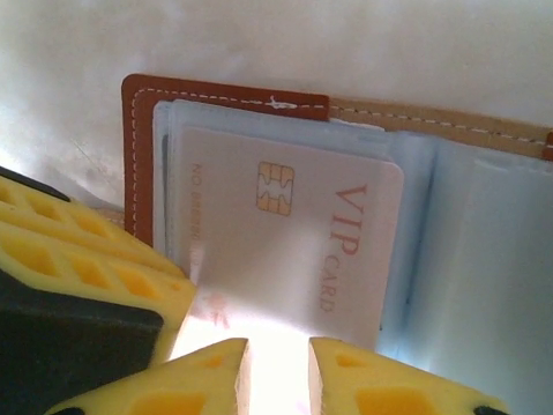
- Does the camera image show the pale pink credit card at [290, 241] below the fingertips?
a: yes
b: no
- b
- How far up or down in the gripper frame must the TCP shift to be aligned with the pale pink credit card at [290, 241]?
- up: 1.7 centimeters
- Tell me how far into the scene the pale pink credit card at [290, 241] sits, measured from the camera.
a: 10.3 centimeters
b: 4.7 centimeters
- a
